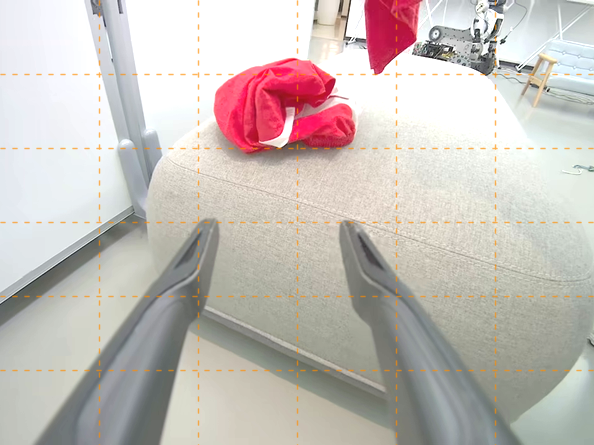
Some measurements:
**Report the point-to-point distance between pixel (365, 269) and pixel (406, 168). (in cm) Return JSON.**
{"result_cm": 30.3}

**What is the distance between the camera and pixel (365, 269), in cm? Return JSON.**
{"result_cm": 8.9}

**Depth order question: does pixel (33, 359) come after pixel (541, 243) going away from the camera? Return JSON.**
{"result": true}

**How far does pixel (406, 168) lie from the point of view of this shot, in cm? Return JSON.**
{"result_cm": 36.1}

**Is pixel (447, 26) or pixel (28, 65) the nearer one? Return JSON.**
{"result": "pixel (28, 65)"}

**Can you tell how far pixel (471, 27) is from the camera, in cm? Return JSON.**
{"result_cm": 267.6}

